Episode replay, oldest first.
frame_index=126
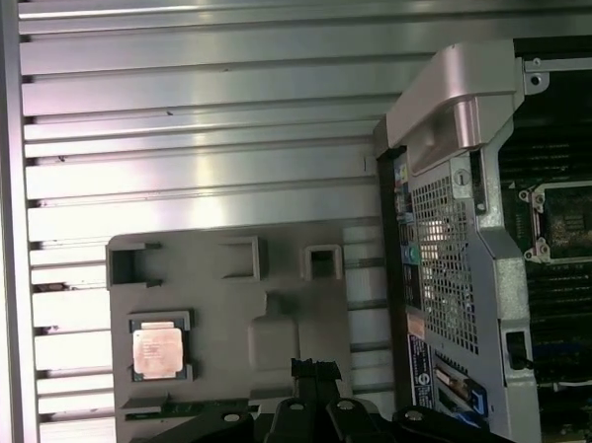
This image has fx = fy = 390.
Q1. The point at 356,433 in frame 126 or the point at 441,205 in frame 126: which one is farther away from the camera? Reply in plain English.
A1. The point at 441,205 in frame 126, I'd say.

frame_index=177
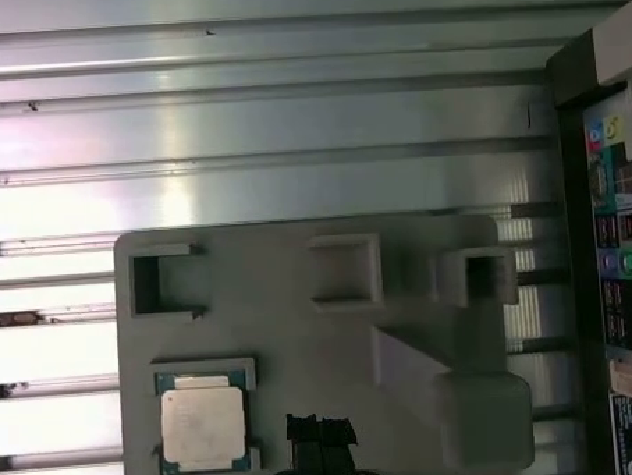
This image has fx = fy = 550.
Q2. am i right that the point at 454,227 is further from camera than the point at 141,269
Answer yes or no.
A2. yes

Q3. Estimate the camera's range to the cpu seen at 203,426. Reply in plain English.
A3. 28.7 cm.

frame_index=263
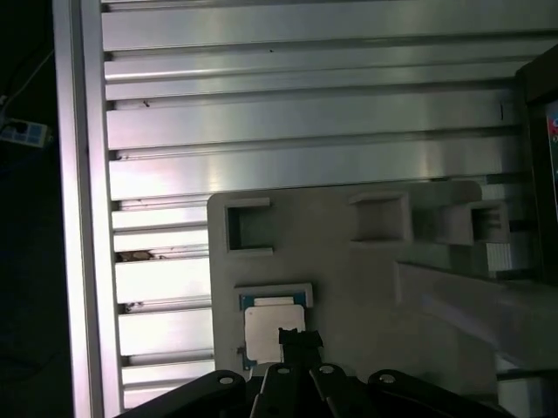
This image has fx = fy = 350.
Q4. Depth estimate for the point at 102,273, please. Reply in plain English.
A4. The point at 102,273 sits about 26.3 cm away.

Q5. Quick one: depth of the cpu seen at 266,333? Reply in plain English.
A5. About 24.6 cm from the camera.

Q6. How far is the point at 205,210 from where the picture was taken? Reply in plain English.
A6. Estimated at 26.8 cm.

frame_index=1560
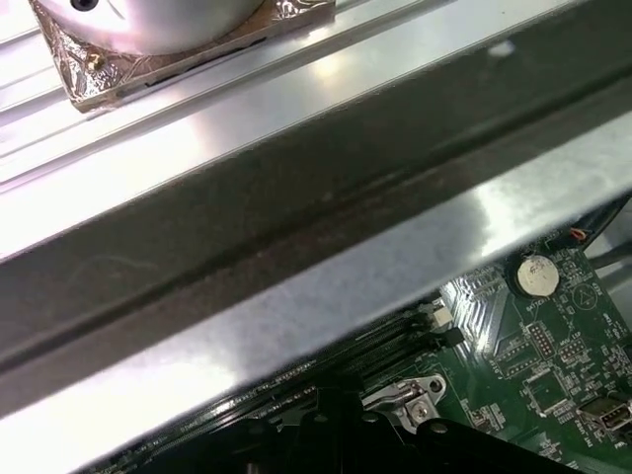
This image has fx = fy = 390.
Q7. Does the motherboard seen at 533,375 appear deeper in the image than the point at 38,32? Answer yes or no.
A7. no

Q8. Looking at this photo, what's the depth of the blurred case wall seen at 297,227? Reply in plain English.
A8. Maybe 3.5 cm.

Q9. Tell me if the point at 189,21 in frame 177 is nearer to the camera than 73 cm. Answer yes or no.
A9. yes

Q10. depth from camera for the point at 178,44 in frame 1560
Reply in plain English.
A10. The camera is 21.5 cm from the point at 178,44 in frame 1560.

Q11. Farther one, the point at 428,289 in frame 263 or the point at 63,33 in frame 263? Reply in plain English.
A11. The point at 63,33 in frame 263 is the more distant one.

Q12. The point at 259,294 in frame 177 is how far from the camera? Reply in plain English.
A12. Its depth is about 30.6 cm.

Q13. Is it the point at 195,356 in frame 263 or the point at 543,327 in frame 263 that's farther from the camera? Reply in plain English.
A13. My answer is the point at 195,356 in frame 263.

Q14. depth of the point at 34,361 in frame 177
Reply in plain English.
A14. 29.9 cm, roughly.

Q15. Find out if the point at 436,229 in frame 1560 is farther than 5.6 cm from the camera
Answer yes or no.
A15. no

